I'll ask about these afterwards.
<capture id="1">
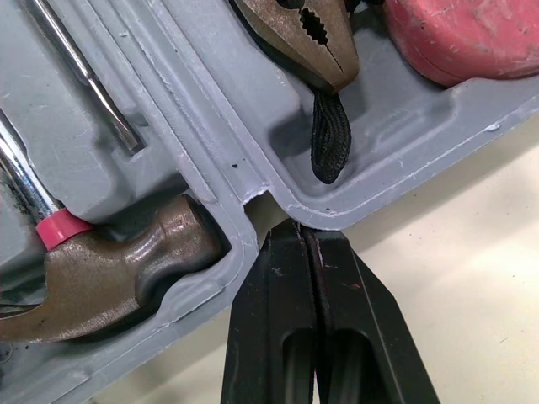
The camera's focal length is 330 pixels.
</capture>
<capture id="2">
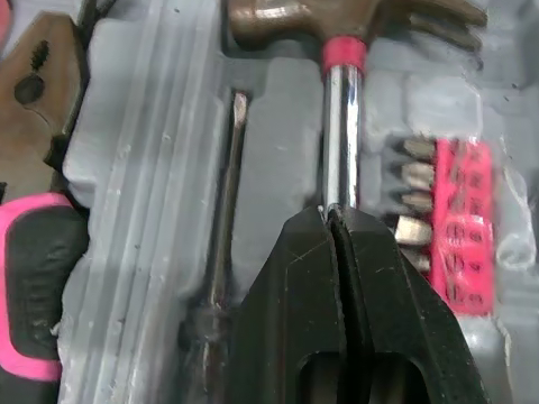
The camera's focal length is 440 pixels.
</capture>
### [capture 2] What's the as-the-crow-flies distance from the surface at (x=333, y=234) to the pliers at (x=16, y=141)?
roughly 8.7 cm

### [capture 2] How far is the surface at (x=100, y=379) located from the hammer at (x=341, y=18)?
roughly 11.3 cm

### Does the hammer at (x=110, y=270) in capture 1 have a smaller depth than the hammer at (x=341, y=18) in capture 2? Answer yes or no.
yes

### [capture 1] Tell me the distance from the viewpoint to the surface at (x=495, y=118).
roughly 7.6 cm

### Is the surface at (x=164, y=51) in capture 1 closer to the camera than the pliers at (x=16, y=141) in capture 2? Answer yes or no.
yes

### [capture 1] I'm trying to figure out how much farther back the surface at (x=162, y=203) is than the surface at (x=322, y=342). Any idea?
roughly 3.1 cm

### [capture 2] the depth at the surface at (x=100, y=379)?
roughly 9.7 cm

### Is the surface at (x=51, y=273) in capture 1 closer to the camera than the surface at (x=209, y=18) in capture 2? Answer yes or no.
yes

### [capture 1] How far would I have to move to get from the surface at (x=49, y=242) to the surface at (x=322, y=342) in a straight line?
roughly 7.7 cm

